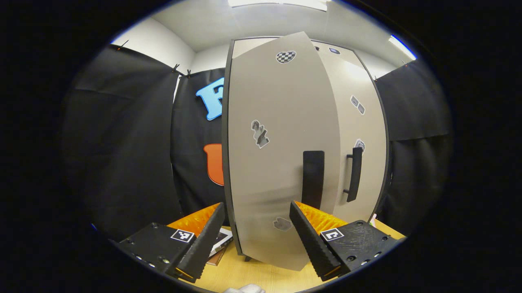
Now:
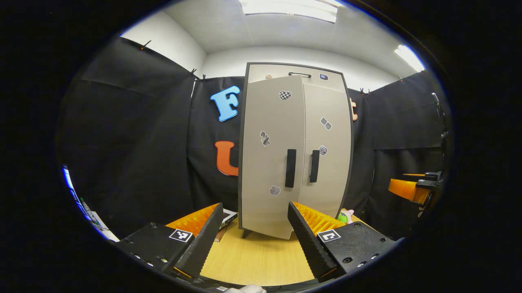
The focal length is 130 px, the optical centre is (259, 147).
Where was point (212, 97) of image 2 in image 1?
[198, 93]
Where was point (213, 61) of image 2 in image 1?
[202, 59]
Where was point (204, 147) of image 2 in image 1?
[192, 153]
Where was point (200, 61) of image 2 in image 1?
[187, 60]
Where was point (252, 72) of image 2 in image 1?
[238, 47]
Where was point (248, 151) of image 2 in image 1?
[235, 157]
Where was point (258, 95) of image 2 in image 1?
[246, 67]
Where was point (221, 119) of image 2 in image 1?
[209, 117]
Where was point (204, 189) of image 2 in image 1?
[198, 202]
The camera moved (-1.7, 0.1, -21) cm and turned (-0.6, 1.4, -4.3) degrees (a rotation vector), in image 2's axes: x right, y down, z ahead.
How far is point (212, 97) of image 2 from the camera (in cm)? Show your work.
Same point in image 1: (198, 93)
Lens distortion: too large to triangulate
Depth by eye ~ 97.2 cm
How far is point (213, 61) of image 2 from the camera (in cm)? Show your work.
Same point in image 1: (202, 59)
Lens distortion: too large to triangulate
Depth by eye ~ 129.9 cm
